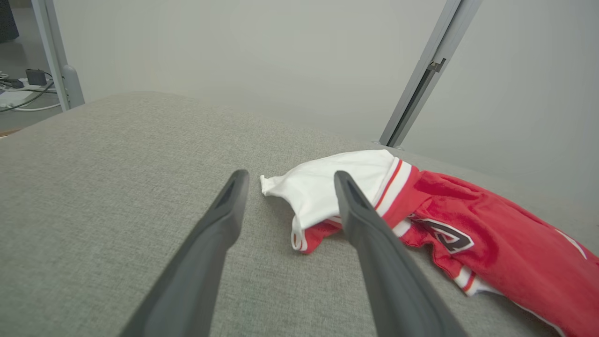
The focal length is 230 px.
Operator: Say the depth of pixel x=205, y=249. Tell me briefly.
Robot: Somewhere near 66 millimetres.
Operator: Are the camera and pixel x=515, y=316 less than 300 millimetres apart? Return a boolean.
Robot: true
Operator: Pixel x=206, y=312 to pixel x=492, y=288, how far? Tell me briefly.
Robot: Close to 223 millimetres.
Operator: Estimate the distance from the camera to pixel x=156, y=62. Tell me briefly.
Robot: About 656 millimetres from the camera.
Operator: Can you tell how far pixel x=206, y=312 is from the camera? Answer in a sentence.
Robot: It's about 61 millimetres away.
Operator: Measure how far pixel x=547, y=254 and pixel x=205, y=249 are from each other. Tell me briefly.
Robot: Around 270 millimetres.
